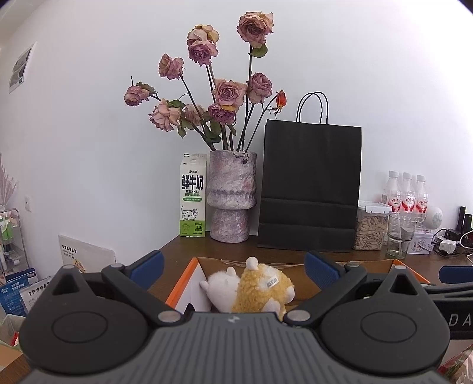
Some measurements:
| breadth of the milk carton (inches) | 3 |
| true length of the milk carton (inches) | 9 |
| distance from the black bag located at (312, 163) to the cardboard box located at (188, 291) (inches) | 17 |
| est. distance the white plush toy located at (220, 288) to the yellow plush located at (263, 289) (inches) | 3 |
